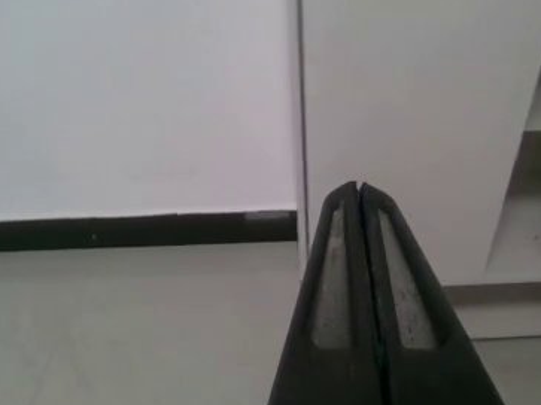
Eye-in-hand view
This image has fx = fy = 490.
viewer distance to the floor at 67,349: 61 centimetres
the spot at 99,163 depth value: 66 centimetres
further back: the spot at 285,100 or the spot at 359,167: the spot at 285,100
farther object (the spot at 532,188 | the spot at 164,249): the spot at 164,249
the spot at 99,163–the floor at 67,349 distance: 24 centimetres
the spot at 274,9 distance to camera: 54 centimetres
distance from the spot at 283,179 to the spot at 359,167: 26 centimetres
